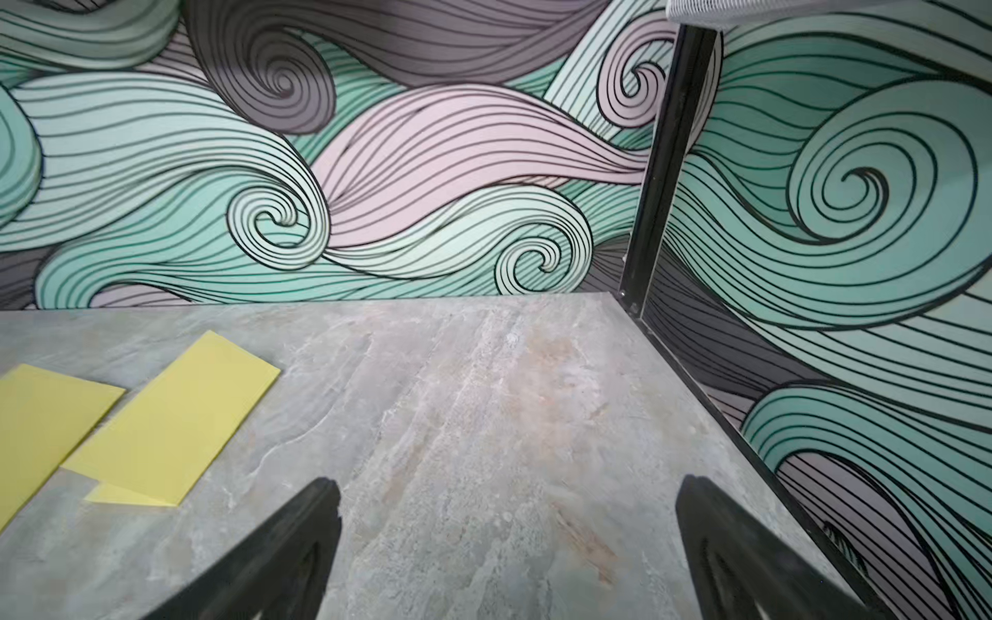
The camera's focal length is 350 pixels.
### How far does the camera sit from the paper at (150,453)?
It's about 0.241 m away.

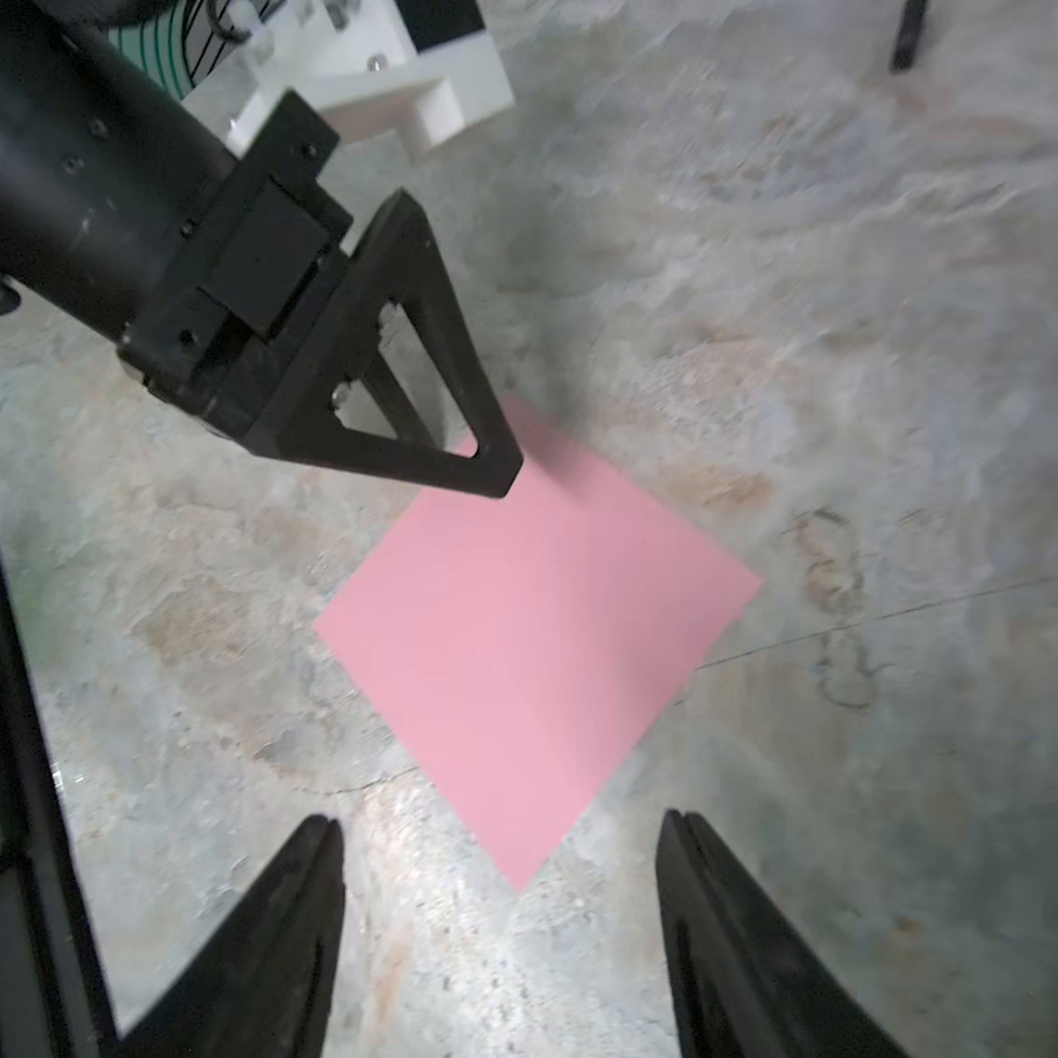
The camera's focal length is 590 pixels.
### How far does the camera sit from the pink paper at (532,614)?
It's about 0.210 m away.

